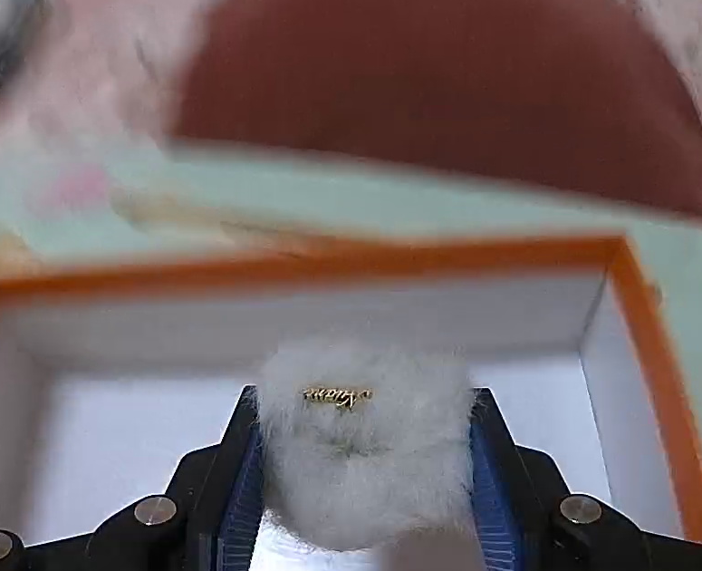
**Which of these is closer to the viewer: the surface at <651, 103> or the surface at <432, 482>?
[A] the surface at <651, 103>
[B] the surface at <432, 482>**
B

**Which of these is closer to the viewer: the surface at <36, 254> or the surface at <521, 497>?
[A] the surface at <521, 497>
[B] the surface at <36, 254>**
A

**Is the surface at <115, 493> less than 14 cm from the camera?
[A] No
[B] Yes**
A

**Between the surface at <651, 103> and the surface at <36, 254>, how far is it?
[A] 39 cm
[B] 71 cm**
A

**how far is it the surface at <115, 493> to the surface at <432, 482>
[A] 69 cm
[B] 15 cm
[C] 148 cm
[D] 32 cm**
B

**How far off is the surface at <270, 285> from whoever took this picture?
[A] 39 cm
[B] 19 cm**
B

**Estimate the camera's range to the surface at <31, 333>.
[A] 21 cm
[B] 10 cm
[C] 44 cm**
A

